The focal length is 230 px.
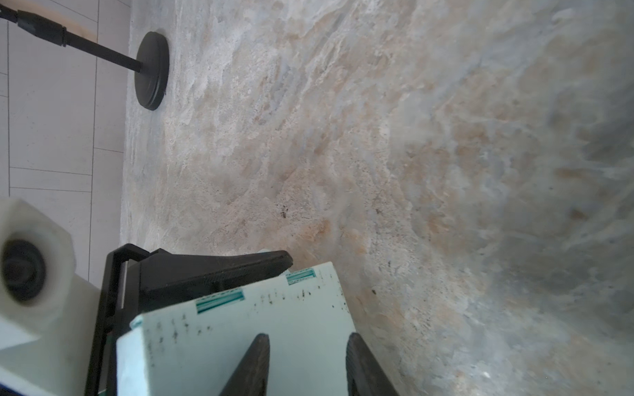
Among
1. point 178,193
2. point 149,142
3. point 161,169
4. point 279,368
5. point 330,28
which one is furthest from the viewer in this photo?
point 149,142

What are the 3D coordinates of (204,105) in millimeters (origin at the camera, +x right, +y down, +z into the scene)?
(-150, -113, 307)

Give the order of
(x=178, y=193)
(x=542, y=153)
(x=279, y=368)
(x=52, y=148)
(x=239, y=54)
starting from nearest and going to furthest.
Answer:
1. (x=279, y=368)
2. (x=542, y=153)
3. (x=239, y=54)
4. (x=178, y=193)
5. (x=52, y=148)

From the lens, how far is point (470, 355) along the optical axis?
12.8 centimetres

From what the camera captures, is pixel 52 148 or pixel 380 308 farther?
pixel 52 148

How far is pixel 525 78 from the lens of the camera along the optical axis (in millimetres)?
124

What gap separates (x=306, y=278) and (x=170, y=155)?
1.140ft

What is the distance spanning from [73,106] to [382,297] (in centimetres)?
71.4

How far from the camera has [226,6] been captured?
28.4cm

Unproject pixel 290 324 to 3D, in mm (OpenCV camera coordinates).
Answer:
(-13, 58, 110)

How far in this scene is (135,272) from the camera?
4.55 inches

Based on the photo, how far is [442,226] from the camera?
0.460ft

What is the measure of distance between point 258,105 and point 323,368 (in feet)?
0.724

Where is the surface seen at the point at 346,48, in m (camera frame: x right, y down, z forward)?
(0.021, -0.104, 0.184)

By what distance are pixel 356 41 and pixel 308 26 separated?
0.179 ft

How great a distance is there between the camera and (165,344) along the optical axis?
73 mm

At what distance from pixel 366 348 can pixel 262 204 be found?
173 millimetres

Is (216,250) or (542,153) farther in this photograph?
(216,250)

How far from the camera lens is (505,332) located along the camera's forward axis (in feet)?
0.397

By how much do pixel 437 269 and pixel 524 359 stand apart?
5.2 centimetres

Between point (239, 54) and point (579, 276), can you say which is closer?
point (579, 276)

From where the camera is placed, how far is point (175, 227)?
34.9 cm

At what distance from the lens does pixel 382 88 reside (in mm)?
166
